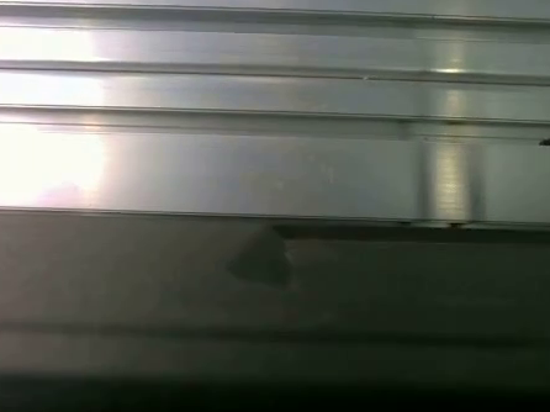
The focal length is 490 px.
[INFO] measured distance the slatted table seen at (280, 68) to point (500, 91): 8.9 centimetres
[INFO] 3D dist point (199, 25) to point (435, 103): 9.9 centimetres
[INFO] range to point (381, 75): 19.4 centimetres
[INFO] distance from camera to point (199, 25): 19.1 centimetres
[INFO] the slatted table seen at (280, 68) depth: 19.4 centimetres
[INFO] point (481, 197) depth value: 20.0 centimetres
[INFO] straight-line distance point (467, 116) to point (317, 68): 6.3 centimetres
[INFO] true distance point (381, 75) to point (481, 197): 6.5 centimetres
